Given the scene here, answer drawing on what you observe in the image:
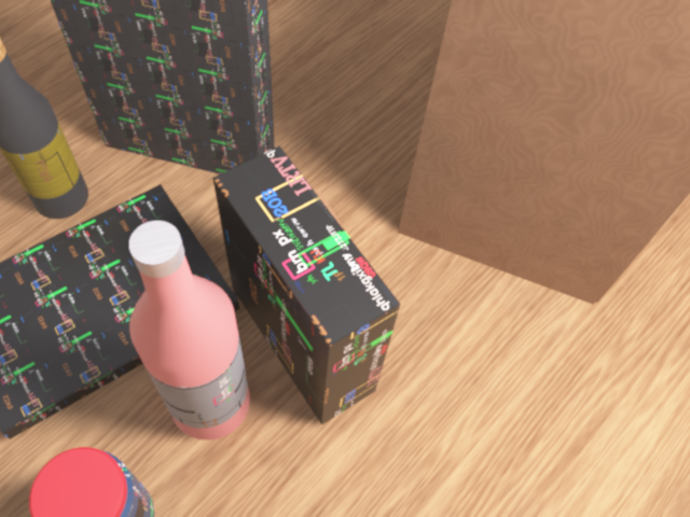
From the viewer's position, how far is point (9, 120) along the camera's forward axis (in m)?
0.640

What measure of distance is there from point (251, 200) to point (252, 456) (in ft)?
0.820

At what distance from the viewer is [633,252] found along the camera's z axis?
663 millimetres

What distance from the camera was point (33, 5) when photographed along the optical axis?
927 millimetres

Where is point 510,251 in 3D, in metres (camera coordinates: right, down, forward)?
(0.170, -0.007, 0.736)

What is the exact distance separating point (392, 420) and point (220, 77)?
1.198ft

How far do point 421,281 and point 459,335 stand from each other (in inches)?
2.80

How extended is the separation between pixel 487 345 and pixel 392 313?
229 millimetres

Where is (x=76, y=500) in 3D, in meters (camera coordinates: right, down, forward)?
(-0.197, 0.177, 0.521)

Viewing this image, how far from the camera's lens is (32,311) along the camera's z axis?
0.696m

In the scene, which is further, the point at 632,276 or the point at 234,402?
the point at 632,276

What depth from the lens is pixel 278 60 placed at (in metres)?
0.904

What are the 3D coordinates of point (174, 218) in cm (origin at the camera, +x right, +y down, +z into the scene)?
(-18.2, -4.3, 75.7)

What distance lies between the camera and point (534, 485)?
66.3 centimetres

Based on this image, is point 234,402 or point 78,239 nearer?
point 234,402

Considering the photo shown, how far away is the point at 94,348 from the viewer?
2.235ft

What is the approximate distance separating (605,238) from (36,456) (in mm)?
560

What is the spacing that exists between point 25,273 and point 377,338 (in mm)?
384

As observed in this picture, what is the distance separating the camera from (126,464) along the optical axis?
651 mm

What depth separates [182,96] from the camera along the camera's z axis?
70.9cm
